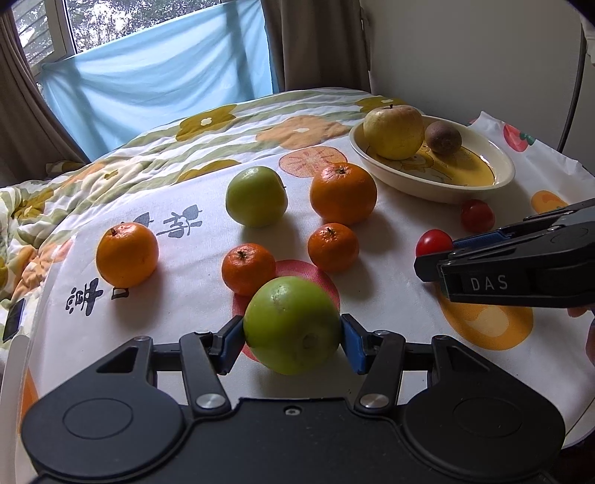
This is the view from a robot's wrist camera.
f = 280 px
**Question:** Looking at this photo, is point (137, 161) farther from the camera than the big green apple at (292, 330)?
**Answer:** Yes.

**Question:** Pick the nearer of point (130, 302) and point (193, 196).
**Answer:** Point (130, 302).

**Question:** From where the camera stands, is point (145, 282) or point (517, 373) closer?
**Answer:** Point (517, 373).

**Question:** Depth to point (352, 165), please. Roughly is fine.
**Answer:** Approx. 22 centimetres.

**Question:** How far is point (396, 78) from where the picture was taken? Roughly is fine.
**Answer:** Approx. 107 centimetres.

